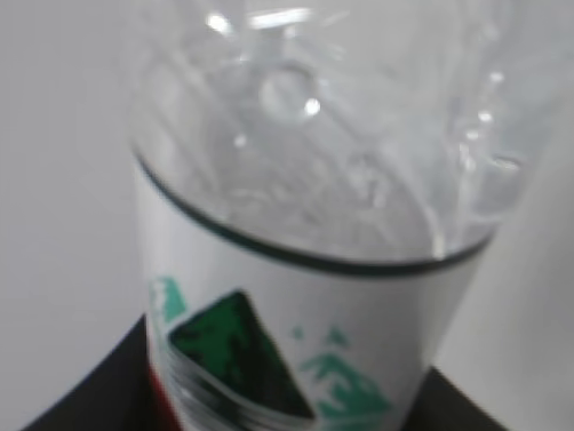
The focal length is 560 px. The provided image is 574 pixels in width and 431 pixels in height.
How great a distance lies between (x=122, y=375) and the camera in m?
0.089

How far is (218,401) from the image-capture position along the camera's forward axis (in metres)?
0.074

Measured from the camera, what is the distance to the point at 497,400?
32.3cm

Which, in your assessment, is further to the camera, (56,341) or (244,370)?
(56,341)

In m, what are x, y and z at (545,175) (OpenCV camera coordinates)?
(0.120, -0.019, 0.269)

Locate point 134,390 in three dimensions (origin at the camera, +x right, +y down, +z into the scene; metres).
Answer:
(-0.023, 0.026, 0.086)

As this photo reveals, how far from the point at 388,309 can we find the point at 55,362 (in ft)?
0.590

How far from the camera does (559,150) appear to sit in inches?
10.20

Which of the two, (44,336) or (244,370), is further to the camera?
(44,336)

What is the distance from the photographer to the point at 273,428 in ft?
0.243

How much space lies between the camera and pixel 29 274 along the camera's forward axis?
1.000 feet

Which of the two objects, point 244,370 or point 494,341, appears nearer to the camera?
point 244,370

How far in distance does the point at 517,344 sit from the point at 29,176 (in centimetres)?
28.0

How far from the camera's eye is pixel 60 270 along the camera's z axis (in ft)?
1.006

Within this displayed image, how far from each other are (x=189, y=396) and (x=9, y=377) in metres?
0.259

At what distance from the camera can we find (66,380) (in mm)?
295

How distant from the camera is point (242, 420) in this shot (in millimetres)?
74

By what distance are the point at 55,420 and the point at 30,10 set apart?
333mm

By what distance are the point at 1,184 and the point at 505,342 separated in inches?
11.40

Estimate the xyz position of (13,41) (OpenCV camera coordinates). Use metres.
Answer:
(-0.167, -0.106, 0.334)

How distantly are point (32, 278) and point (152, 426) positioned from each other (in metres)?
0.236
